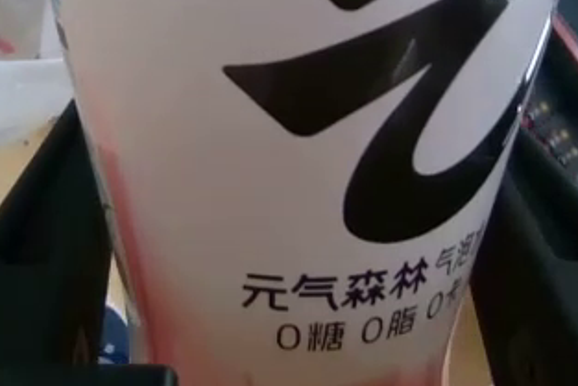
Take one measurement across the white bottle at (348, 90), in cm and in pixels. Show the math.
True span ≈ 5.3 cm
Endpoints: (74, 90), (529, 90)
Span in the image = 529 - 74 = 455 px
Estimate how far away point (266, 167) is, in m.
0.064
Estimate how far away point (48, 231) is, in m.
0.085
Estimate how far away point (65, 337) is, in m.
0.074
